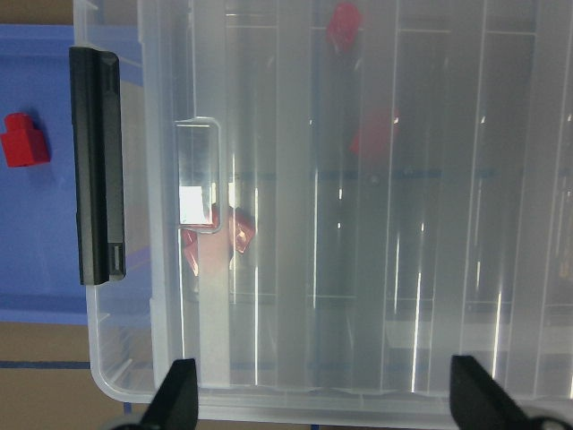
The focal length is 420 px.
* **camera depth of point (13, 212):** 49.4 cm.
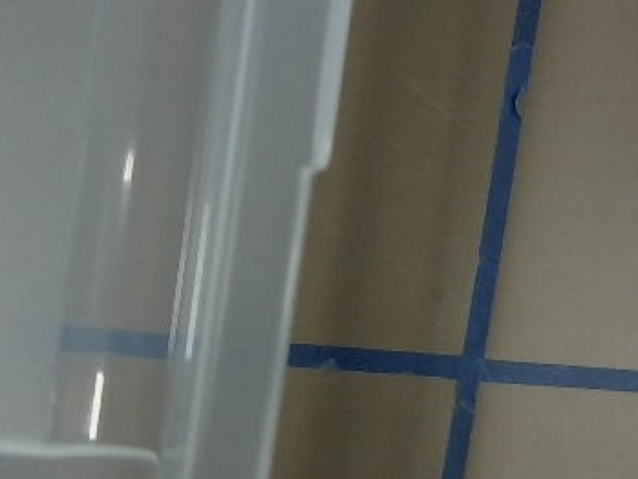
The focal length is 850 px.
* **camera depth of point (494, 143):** 34.7 cm.
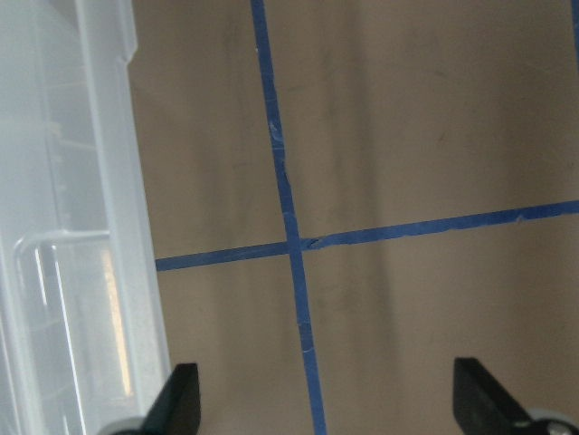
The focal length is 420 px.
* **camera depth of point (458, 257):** 33.0 cm.
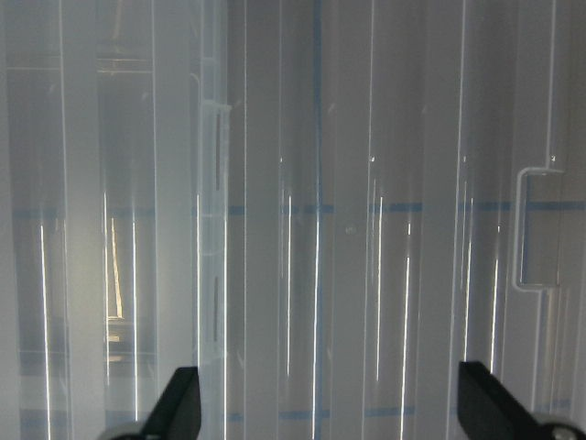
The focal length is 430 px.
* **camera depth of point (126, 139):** 45.3 cm.
